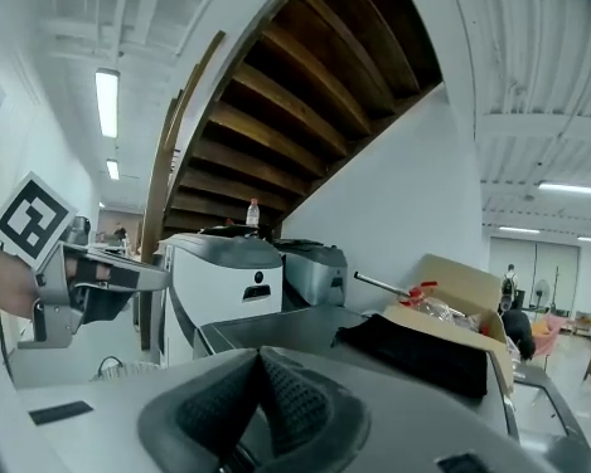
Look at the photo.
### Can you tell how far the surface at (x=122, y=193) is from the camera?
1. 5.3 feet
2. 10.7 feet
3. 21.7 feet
2

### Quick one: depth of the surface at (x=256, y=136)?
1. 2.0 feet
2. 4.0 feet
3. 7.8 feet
2

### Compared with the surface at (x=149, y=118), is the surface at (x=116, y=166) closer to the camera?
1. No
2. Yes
1

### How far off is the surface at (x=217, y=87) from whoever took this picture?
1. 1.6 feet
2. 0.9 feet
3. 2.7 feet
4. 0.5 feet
3

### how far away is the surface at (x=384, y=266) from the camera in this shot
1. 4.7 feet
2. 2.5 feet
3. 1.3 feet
1

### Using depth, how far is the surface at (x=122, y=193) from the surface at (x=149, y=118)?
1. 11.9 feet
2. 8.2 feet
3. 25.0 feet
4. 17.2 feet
2

